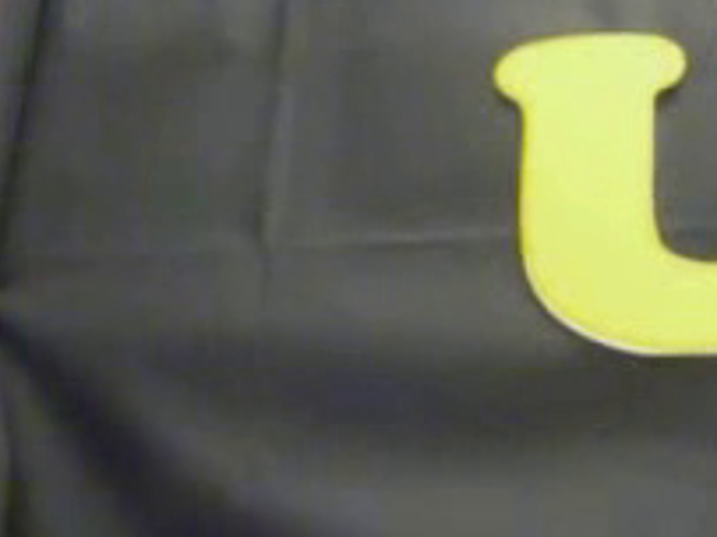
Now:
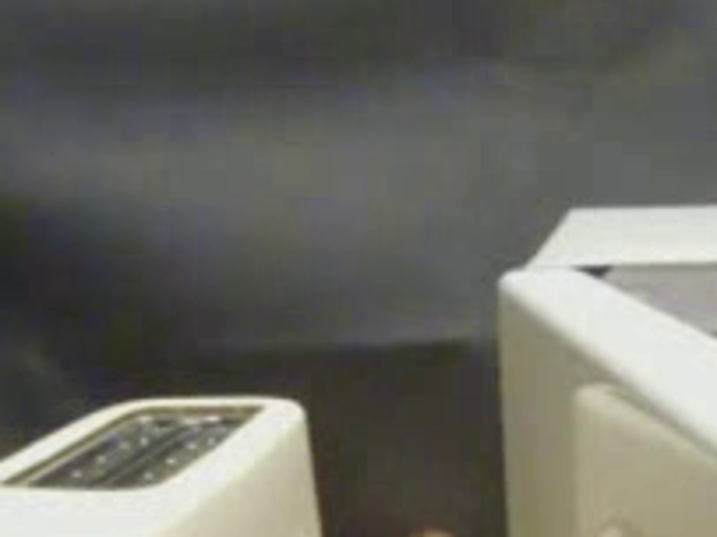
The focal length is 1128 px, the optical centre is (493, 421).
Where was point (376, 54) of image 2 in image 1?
[564, 421]
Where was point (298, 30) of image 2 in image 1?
[500, 391]
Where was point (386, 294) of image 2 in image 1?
out of view
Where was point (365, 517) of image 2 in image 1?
out of view
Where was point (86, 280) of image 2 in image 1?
out of view
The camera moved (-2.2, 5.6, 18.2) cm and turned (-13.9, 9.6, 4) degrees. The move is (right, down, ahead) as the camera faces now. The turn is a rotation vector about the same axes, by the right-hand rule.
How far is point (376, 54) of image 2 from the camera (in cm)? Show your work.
Same point in image 1: (564, 421)
Lens distortion: too large to triangulate
Depth by eye ≈ 74.0 cm
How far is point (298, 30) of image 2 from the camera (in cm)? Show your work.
Same point in image 1: (500, 391)
Lens distortion: too large to triangulate
Depth by eye ≈ 73.4 cm
